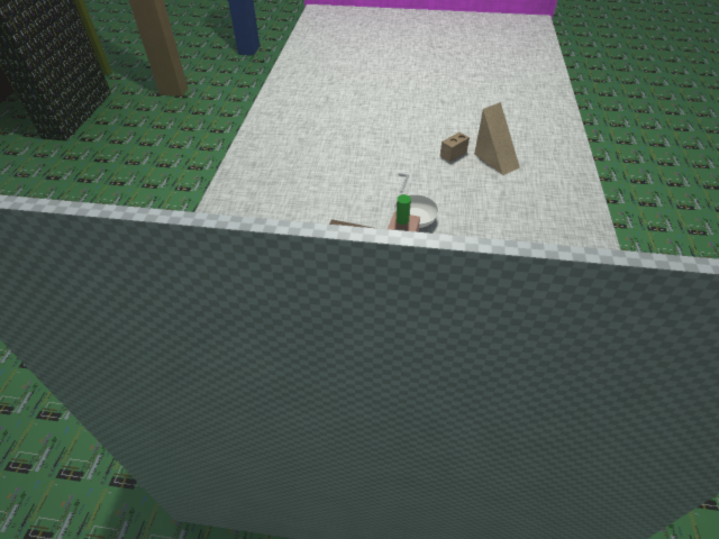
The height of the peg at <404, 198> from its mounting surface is 6.7cm.
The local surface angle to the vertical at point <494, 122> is 40 degrees.
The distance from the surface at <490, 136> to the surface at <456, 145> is 9.8cm.
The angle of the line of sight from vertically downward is 42 degrees.
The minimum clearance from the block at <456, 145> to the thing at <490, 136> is 2.2cm.
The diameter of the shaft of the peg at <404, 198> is 3.3cm.
